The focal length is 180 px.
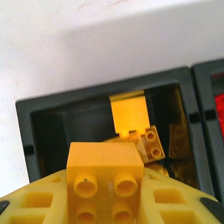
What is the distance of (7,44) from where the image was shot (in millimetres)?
199

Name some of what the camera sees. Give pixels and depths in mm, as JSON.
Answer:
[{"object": "single yellow lego", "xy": [105, 170], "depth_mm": 73}]

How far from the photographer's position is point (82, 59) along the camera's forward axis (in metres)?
0.200

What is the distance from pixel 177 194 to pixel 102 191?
1.12 inches

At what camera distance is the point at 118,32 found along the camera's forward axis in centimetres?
20.0

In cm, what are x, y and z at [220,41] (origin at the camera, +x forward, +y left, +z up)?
(20.1, -11.5, 7.5)

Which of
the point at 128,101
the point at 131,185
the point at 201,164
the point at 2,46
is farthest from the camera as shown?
the point at 2,46

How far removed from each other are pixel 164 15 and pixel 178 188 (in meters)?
0.189

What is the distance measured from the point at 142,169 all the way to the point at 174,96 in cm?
7.5

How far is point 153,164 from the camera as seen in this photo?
0.173 meters

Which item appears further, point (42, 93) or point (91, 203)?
point (42, 93)

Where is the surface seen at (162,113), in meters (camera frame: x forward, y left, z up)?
(0.169, -0.046, -0.001)

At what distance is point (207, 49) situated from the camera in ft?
0.658

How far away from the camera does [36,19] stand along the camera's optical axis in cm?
20.0

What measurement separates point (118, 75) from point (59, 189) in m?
0.150

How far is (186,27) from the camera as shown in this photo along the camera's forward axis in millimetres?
201

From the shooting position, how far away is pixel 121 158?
0.078 metres

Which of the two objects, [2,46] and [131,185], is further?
[2,46]
